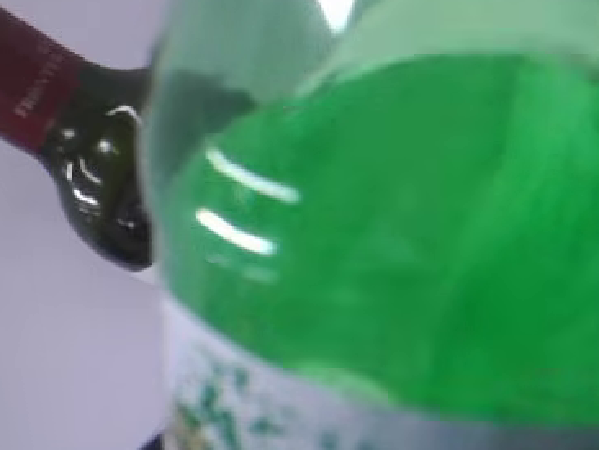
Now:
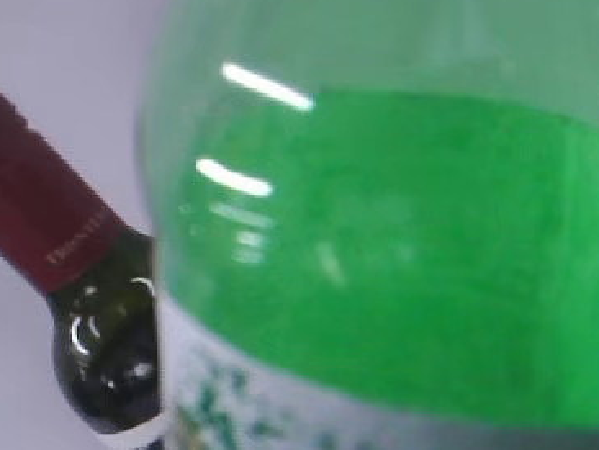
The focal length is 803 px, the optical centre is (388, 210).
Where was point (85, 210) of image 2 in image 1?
[40, 55]
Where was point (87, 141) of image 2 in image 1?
[58, 9]
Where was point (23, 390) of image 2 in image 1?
[89, 267]
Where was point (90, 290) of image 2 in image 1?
[70, 134]
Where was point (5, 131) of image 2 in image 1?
out of view
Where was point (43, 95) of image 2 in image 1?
out of view
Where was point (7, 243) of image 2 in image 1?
out of view
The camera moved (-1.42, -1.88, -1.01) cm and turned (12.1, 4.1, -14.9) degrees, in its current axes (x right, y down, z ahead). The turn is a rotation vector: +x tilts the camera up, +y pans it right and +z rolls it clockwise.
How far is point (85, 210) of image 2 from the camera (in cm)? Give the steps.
Same point in image 1: (40, 55)
Lens distortion: small
Without the rotation = (40, 55) rotated by (-12.1, -4.1, 14.9) degrees = (12, 131)
Shift in y = 131 - 210 = -79 px
Pixels from centre = 131 - 210 = -79 px
Depth = (focal length * move down - pixels from centre * move ahead) / shift = (803 * (-1.88) - (-79) * (-1.01)) / (-79) = (-1509.64 - 79.79) / (-79) = -1589.43 / (-79) = 20.1 cm
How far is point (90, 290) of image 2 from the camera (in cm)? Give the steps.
Same point in image 1: (70, 134)
Lens distortion: small
Without the rotation = (70, 134) rotated by (-12.1, -4.1, 14.9) degrees = (14, 214)
Shift in x = 14 - 90 = -76 px
Pixels from centre = 14 - 388 = -374 px
Depth = (focal length * move right - pixels from centre * move ahead) / shift = (803 * (-1.42) - (-374) * (-1.01)) / (-76) = (-1140.26 - 377.74) / (-76) = -1518 / (-76) = 20.0 cm
